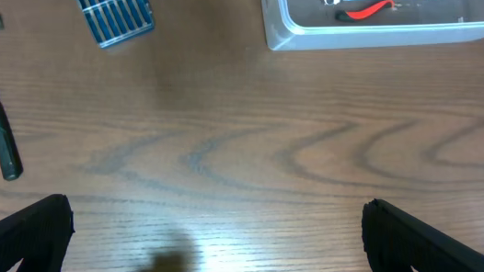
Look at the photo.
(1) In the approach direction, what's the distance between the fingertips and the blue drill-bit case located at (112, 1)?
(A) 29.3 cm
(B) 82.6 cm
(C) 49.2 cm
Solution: A
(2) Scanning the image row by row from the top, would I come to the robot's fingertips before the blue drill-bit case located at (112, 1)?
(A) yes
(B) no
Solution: B
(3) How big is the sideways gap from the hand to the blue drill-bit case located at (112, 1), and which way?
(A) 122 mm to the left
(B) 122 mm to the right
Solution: A
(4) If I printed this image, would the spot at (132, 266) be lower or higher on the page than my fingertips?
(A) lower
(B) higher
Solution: A
